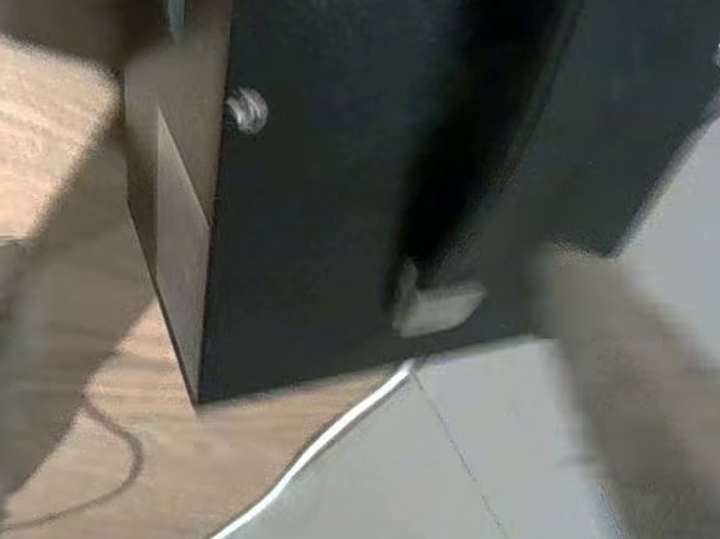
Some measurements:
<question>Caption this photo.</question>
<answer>A blurry wrist-camera view of a dark, boxy object above a wood-grain surface and a pale grey one.</answer>
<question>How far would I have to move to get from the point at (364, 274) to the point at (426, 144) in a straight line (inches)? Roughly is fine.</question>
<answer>2</answer>
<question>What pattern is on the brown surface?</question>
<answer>It has a wood-grain pattern.</answer>
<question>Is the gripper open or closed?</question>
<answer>The gripper looks open, with its blurry fingers spread apart.</answer>
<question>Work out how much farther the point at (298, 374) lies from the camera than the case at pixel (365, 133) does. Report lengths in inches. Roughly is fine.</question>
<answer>3</answer>
